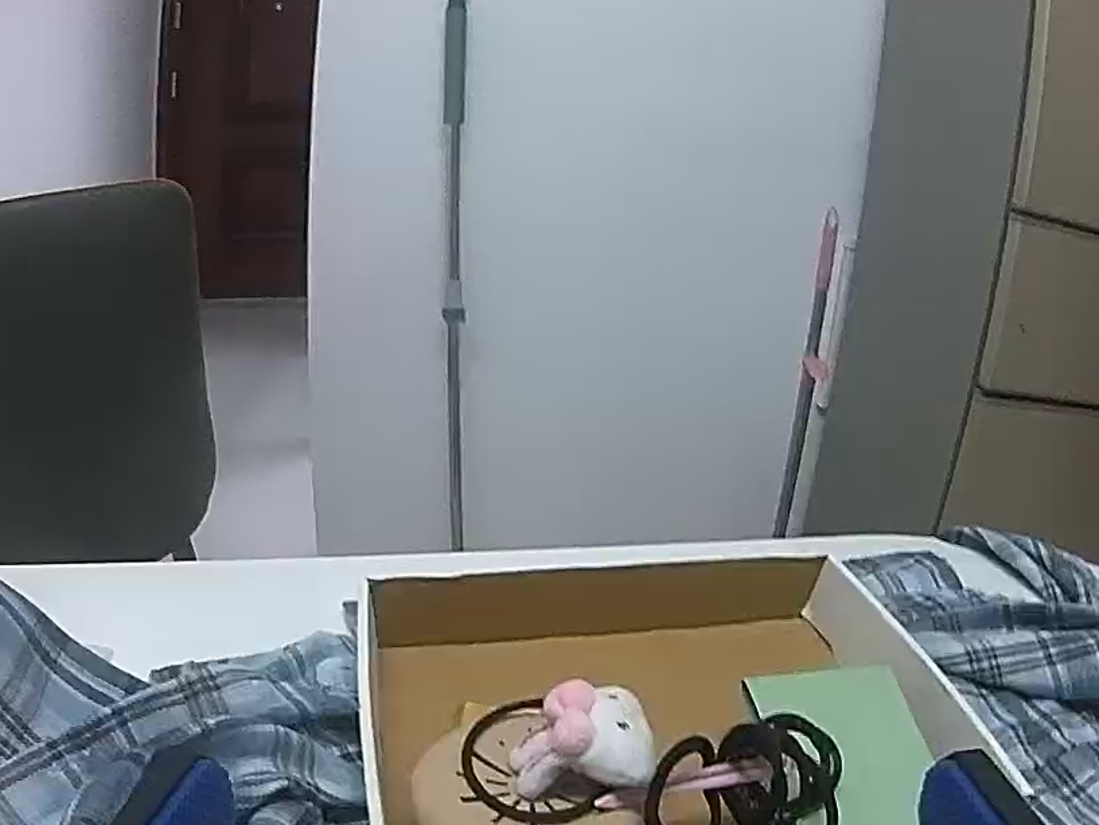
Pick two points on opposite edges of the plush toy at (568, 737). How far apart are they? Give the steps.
True size ≈ 4.4 cm
Endpoints: (519, 743), (649, 728)
Size in pixels = √((649 − 519)² + (743 − 728)²) = 131 px
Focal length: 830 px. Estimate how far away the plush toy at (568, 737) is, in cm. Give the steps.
Depth = focal length × true size ÷ size in pixels = 830 × 4.4 ÷ 131 = 27.9 cm
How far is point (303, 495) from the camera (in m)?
2.241
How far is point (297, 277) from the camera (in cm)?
377.3
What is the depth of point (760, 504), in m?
1.637
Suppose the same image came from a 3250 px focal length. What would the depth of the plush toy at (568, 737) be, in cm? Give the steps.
Depth = focal length × true size ÷ size in pixels = 3250 × 4.4 ÷ 131 = 109.2 cm
